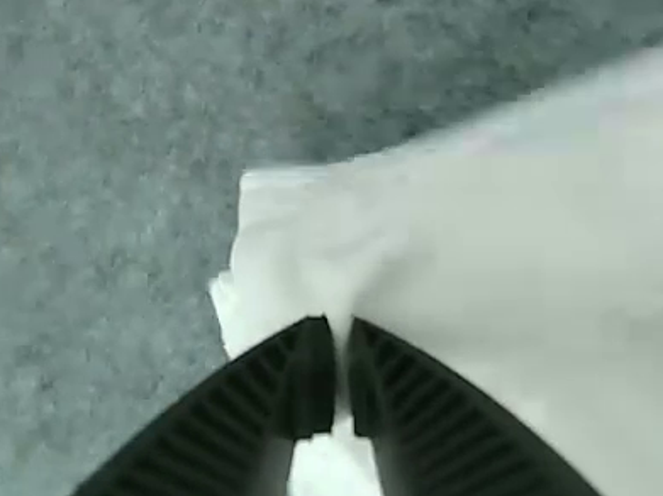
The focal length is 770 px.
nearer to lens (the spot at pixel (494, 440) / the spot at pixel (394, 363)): The spot at pixel (494, 440).
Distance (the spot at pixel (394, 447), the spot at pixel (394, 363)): 2 cm.
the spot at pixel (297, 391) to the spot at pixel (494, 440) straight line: 3 cm.
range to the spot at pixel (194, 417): 11 cm.
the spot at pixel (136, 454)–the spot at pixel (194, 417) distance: 1 cm.
